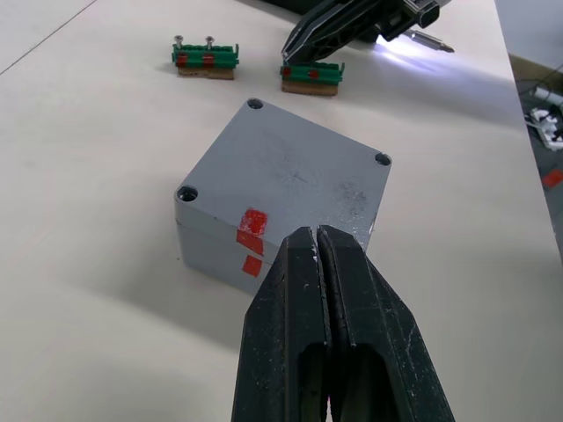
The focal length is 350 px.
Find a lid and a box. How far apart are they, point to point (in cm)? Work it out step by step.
Lid: pixel (289, 175), depth ≈ 15.1 cm
Box: pixel (211, 250), depth ≈ 14.9 cm
Offset across the image ≈ 4.6 cm
Depth offset = 15.1 - 14.9 = 0.2 cm
Straight-line distance = √(offset across the image² + depth offset²) = √(4.6² + 0.2²) = 4.6 cm
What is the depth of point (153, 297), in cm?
15.7
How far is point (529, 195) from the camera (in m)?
0.26
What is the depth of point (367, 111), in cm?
27.0
